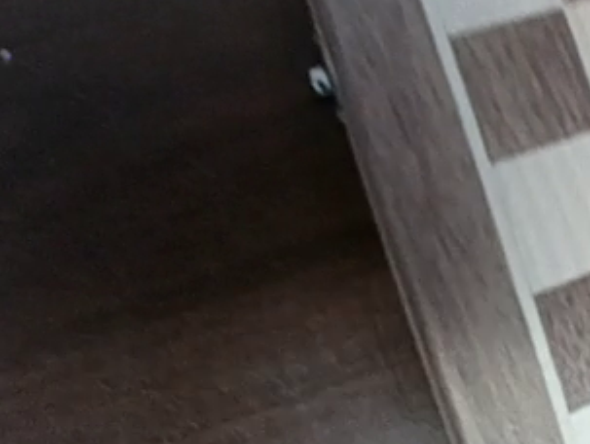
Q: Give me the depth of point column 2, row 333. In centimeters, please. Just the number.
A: 17.0
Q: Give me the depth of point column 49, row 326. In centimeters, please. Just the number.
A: 17.0
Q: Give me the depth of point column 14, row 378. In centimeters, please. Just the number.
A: 17.0
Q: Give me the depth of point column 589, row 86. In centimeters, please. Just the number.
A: 13.8
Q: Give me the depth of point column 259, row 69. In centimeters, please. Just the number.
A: 16.7
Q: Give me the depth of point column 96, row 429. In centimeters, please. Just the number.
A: 16.9
